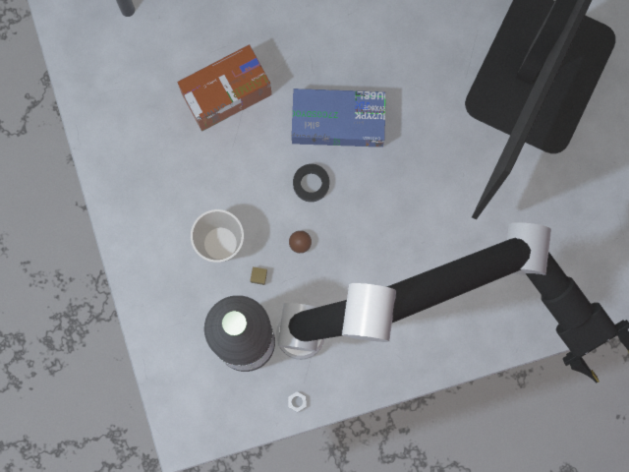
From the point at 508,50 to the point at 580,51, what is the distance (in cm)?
10.9

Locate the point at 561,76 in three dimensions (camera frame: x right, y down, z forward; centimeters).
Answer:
(37.5, -24.2, 210.0)

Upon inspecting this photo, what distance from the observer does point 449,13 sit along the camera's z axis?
2125mm

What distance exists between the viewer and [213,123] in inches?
82.10

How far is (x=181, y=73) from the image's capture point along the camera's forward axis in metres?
2.110

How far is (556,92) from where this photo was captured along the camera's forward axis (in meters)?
2.096

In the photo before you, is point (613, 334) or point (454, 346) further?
point (454, 346)

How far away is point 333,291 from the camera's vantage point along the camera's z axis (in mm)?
2060

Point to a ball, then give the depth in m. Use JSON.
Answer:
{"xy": [300, 242], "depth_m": 2.036}

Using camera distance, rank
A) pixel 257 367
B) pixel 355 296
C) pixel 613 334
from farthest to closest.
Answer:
pixel 257 367
pixel 613 334
pixel 355 296

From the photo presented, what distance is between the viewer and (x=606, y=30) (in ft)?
6.927

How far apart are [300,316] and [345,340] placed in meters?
0.228

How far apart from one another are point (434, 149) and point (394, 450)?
914mm

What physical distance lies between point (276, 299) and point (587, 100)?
558mm

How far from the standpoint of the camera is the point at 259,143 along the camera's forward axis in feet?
6.869

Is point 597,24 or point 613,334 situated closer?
point 613,334

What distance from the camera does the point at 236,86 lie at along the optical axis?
6.669 ft

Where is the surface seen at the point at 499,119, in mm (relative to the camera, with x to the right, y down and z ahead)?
(280, -176, 2090)

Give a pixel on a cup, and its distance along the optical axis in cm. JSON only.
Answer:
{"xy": [216, 235], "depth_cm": 206.8}
